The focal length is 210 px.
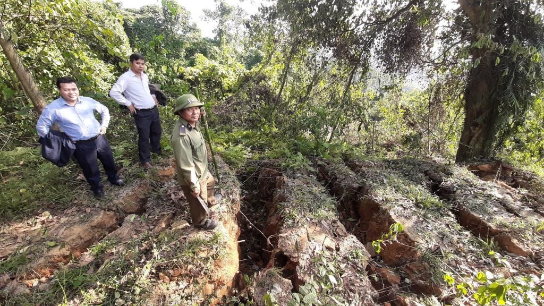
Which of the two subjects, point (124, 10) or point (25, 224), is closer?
point (25, 224)

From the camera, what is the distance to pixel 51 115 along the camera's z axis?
268cm

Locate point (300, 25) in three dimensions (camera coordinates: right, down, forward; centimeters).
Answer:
(74, -326, 540)

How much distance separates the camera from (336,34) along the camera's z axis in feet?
18.6

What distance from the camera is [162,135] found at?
16.6ft

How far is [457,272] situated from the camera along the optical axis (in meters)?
2.52

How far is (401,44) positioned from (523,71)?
263cm

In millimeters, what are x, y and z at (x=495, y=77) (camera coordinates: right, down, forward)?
(5081, -1718, 4797)

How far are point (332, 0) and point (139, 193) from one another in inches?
225

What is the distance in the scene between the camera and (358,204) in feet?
12.6

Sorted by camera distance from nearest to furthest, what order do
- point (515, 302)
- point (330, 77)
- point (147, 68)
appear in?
point (515, 302)
point (147, 68)
point (330, 77)

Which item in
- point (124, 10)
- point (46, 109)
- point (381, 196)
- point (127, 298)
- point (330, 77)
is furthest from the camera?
point (124, 10)

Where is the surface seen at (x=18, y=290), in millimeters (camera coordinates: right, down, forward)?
(-2593, 1407, 2166)

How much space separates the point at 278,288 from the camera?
7.30 ft

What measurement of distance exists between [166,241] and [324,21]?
5.77 metres

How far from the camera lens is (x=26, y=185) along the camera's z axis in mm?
3408

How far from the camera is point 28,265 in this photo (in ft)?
7.76

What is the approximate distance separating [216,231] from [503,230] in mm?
4002

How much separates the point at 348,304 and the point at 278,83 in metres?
6.58

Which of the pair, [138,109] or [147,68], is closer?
[138,109]

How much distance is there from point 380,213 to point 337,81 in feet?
15.0

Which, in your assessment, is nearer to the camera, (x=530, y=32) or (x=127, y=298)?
(x=127, y=298)

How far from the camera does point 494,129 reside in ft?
17.1
